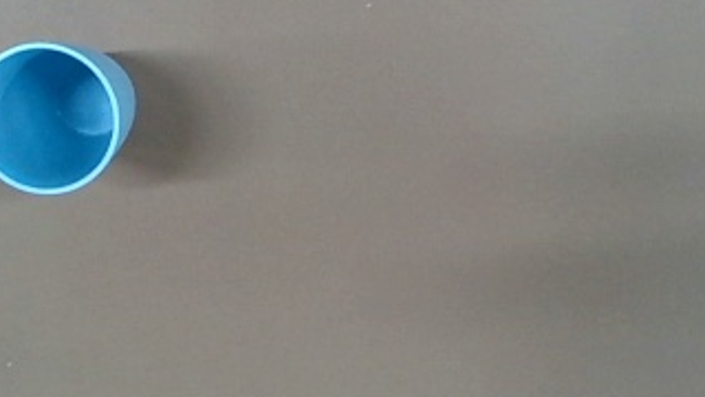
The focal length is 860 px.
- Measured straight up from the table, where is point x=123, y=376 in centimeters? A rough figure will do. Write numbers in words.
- zero centimetres
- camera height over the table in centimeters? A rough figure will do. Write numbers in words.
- fifty-four centimetres
